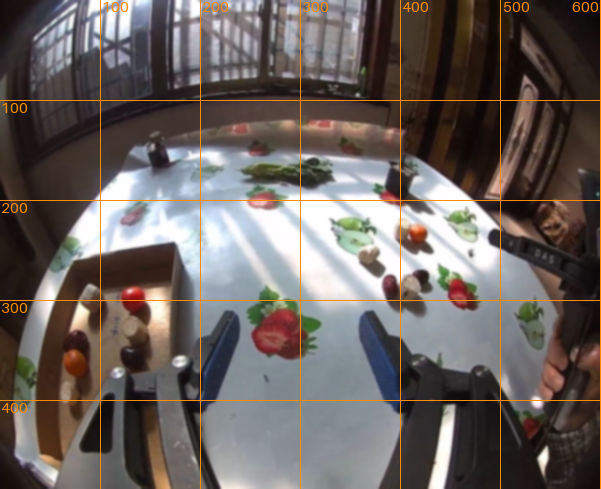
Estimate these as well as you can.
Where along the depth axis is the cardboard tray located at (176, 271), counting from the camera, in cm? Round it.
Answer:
25cm
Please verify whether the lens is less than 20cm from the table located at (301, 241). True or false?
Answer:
false
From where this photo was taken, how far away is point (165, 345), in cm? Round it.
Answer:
21cm
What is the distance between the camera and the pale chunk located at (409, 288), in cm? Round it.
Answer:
26cm
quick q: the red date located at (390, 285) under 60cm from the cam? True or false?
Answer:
true
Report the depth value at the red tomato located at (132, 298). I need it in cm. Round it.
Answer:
22cm
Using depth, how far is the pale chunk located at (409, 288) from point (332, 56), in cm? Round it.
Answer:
144cm
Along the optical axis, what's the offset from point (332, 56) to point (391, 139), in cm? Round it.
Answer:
-35cm
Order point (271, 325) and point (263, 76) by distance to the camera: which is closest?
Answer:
point (271, 325)
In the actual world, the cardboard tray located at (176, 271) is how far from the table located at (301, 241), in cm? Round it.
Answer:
18cm
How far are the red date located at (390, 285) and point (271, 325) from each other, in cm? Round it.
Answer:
15cm
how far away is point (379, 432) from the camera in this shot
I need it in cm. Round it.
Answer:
16cm
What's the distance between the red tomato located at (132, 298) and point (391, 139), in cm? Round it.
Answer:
79cm
